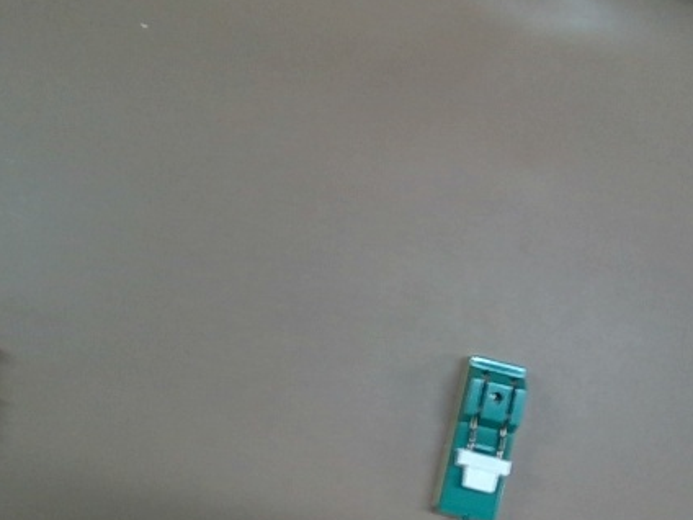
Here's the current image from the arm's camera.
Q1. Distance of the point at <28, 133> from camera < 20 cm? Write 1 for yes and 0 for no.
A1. 0

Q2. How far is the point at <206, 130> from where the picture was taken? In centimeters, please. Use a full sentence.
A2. The distance between the lens and the point at <206, 130> is 54.0 cm.

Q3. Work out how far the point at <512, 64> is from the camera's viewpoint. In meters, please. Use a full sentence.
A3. The camera sees the point at <512, 64> at a depth of 0.543 m.

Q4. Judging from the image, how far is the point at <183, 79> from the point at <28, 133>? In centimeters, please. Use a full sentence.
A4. A string stretched from the point at <183, 79> to the point at <28, 133> would measure 12.9 cm.

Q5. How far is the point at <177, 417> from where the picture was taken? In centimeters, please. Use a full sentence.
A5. Looking through the camera, the point at <177, 417> is about 49.1 cm away.

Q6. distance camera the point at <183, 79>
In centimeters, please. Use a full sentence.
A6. The point at <183, 79> is at a depth of 55.0 cm.

